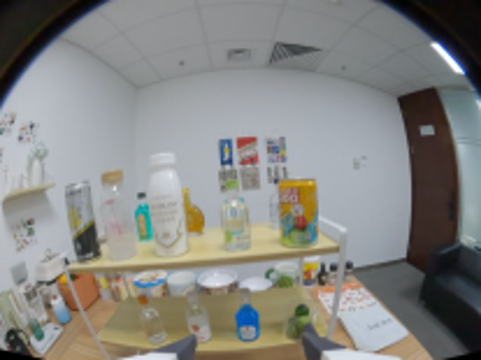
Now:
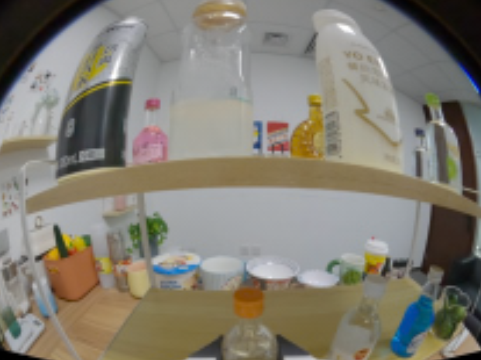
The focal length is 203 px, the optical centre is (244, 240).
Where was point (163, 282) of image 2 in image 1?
[142, 292]
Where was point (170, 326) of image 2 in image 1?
[134, 314]
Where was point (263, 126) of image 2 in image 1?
[233, 143]
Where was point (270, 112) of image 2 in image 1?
[239, 128]
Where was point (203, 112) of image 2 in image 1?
[114, 245]
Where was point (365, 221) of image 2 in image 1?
[340, 221]
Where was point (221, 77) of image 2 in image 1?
[116, 232]
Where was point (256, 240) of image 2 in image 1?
hidden
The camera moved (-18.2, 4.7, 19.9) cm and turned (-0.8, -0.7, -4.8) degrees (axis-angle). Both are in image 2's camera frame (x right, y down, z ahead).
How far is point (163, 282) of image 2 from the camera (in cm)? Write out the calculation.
Same point in image 1: (142, 292)
Lens distortion: too large to triangulate
Depth by eye ≈ 49.3 cm
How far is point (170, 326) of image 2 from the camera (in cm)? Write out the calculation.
Same point in image 1: (134, 314)
Lens distortion: too large to triangulate
Depth by eye ≈ 21.7 cm
